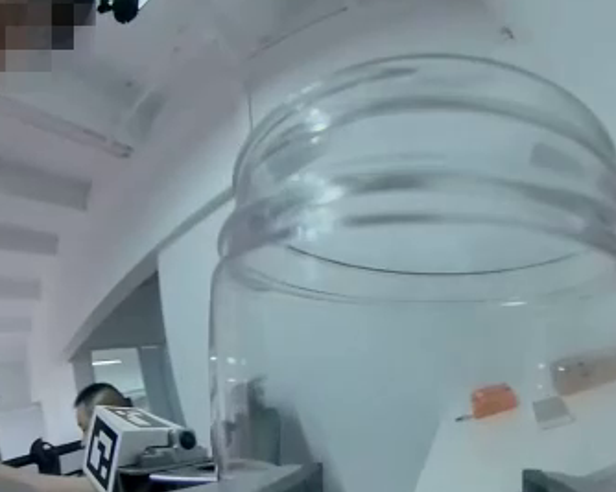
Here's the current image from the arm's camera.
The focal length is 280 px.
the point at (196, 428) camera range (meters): 1.56
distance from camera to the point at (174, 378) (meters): 1.76
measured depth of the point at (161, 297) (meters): 1.97
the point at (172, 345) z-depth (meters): 1.81
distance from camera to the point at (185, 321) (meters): 1.76
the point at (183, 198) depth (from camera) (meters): 1.95
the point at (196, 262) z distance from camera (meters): 1.79
